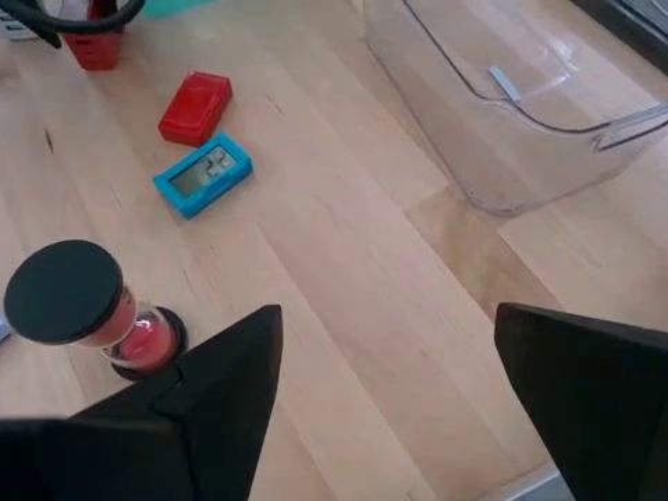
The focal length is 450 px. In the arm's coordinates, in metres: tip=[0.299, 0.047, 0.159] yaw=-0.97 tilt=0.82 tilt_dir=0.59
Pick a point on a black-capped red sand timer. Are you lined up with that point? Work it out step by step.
Black-capped red sand timer: pixel (71, 304)
Spot straight below the gripper: (366, 413)
Gap right in the image ≈ -0.128 m
Gap up in the image ≈ 0.031 m
Image right, in the arm's axes = (cos(yaw), sin(yaw)) = (cos(-0.97), sin(-0.97)) = (0.565, -0.825)
Image up, in the arm's axes = (-sin(yaw), cos(yaw)) = (0.825, 0.565)
Move = gap right · image right + gap up · image up = -0.128 · (0.565, -0.825) + 0.031 · (0.825, 0.565) = (-0.047, 0.123) m
Target = tip + move = (0.299, 0.047) + (-0.047, 0.123) = (0.252, 0.170) m
Length of the move = √((-0.047)² + 0.123²) = 0.132 m
Lined up (within 0.02 m)? 0.132 ≥ 0.02, so no
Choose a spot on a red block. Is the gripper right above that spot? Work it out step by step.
Red block: pixel (192, 116)
Spot straight below the gripper: (366, 413)
Gap right in the image ≈ -0.130 m
Gap up in the image ≈ 0.209 m
Image right, in the arm's axes = (cos(yaw), sin(yaw)) = (cos(-0.97), sin(-0.97)) = (0.565, -0.825)
Image up, in the arm's axes = (-sin(yaw), cos(yaw)) = (0.825, 0.565)
Move = gap right · image right + gap up · image up = -0.130 · (0.565, -0.825) + 0.209 · (0.825, 0.565) = (0.099, 0.225) m
Target = tip + move = (0.299, 0.047) + (0.099, 0.225) = (0.398, 0.272) m
Length of the move = √(0.099² + 0.225²) = 0.246 m
Lined up (within 0.02 m)? 0.246 ≥ 0.02, so no
